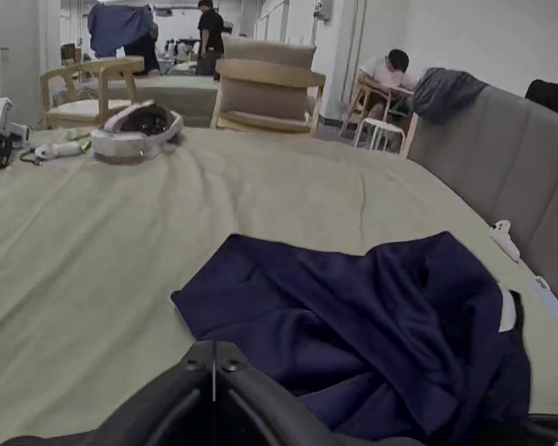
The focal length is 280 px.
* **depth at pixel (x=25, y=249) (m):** 0.26
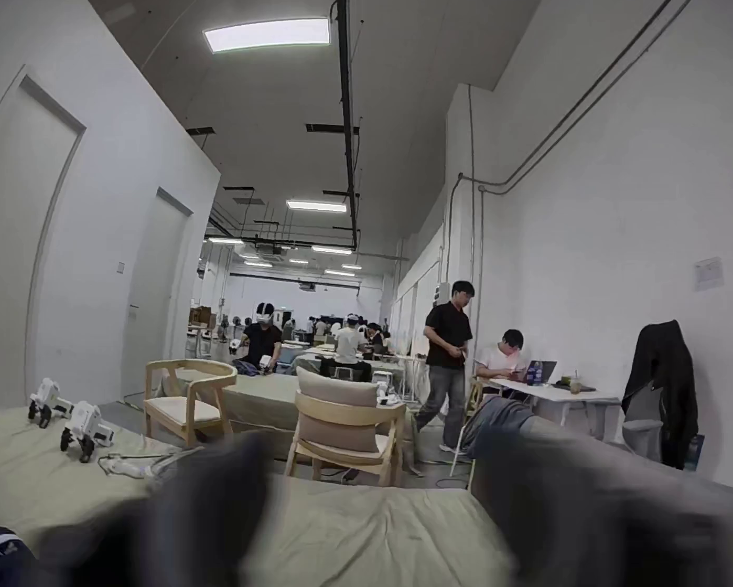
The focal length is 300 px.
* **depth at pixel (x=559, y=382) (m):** 1.97
